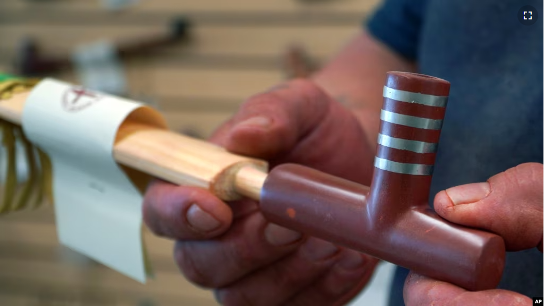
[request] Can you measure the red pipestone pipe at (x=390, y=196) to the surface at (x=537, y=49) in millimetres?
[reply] Straight line: 153 millimetres.
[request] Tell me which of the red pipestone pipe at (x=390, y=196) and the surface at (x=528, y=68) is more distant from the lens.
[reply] The surface at (x=528, y=68) is the more distant one.
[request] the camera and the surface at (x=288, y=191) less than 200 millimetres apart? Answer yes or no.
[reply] No
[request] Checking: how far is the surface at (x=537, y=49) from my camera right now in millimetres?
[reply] 436 millimetres or so.
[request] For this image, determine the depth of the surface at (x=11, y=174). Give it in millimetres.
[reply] It's 503 millimetres away.
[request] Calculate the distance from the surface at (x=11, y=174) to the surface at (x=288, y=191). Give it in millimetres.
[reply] Somewhere around 219 millimetres.
